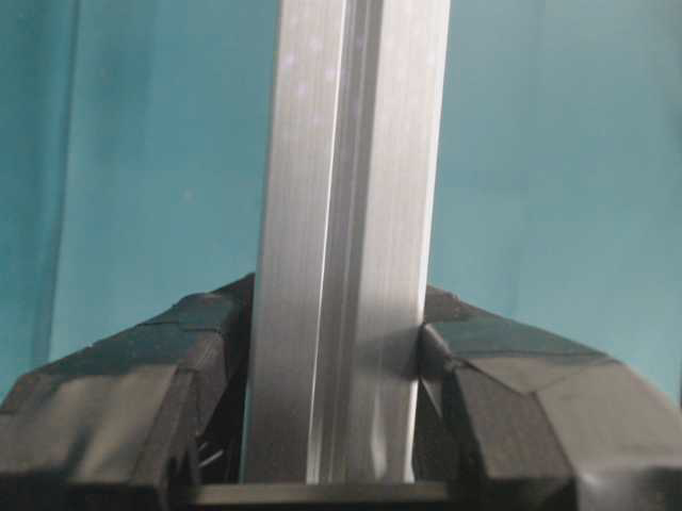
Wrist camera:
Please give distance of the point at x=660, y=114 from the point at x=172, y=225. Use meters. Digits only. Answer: 0.383
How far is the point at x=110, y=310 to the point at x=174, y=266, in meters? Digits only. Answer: 0.056
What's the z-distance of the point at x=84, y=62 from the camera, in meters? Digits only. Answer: 0.481
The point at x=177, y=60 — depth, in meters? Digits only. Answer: 0.496
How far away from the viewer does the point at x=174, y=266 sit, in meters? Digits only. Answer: 0.502
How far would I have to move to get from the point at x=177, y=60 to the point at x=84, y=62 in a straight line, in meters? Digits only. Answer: 0.065
